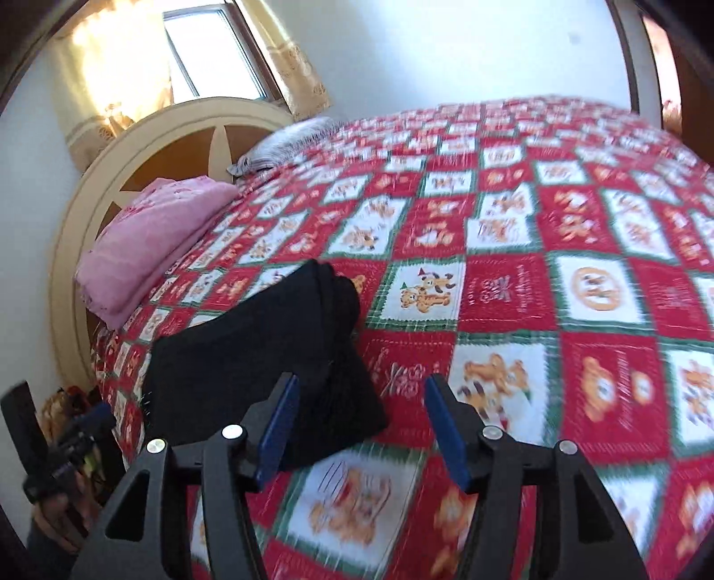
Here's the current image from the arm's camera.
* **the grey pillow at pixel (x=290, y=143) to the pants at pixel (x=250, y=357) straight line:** 115.4 cm
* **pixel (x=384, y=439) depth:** 17.0 cm
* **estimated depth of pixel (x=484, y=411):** 15.7 cm
